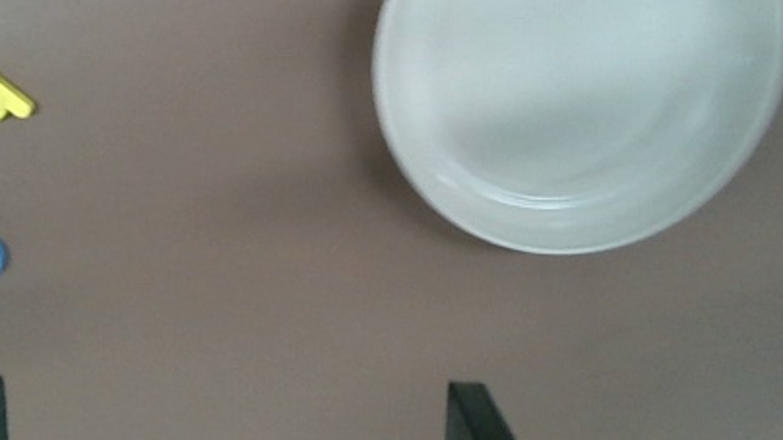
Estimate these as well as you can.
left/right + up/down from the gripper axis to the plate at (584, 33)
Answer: Shift 16 centimeters right and 8 centimeters up.
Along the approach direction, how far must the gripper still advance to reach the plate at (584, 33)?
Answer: About 22 centimeters.
